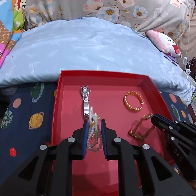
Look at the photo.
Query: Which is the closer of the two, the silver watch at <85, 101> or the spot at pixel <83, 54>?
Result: silver watch at <85, 101>
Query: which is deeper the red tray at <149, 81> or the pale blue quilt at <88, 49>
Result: pale blue quilt
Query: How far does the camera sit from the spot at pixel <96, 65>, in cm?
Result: 24.0
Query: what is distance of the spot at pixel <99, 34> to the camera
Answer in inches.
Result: 17.9
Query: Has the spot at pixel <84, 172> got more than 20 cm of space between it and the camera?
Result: No
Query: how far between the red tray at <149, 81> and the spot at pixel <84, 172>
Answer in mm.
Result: 268
